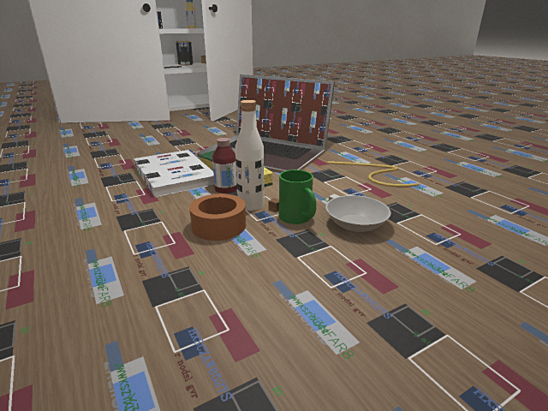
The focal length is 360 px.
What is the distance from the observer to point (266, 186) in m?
0.92

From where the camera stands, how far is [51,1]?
4.242 feet

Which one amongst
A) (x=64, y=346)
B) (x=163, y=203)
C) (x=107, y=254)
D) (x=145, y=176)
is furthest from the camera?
(x=145, y=176)

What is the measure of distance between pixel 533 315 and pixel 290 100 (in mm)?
879

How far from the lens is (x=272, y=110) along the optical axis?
1207mm

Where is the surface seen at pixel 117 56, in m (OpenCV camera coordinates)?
(-0.604, -0.577, 1.395)

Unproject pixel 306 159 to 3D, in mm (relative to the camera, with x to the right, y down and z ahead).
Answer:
(95, -135, 1065)

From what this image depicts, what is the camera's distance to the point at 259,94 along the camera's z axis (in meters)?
1.22

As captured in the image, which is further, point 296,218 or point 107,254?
point 296,218

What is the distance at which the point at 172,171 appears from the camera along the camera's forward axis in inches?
37.01

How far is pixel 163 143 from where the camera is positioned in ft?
4.08

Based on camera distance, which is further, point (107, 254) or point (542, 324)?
point (107, 254)

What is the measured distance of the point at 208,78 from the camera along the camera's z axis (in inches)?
56.80

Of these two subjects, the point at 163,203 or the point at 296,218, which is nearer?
the point at 296,218

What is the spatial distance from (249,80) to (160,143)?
1.221ft

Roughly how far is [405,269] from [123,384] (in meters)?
0.45

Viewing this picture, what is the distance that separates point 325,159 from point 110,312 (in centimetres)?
76.2

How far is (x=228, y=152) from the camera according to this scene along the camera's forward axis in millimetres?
846

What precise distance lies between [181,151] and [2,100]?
1477mm

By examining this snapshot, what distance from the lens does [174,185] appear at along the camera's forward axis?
87.4 cm

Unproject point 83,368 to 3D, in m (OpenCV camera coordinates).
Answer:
(-0.229, 0.196, 0.434)

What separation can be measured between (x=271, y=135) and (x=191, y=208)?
1.964ft

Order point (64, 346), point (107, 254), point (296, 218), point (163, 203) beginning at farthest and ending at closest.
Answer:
point (163, 203) > point (296, 218) > point (107, 254) > point (64, 346)
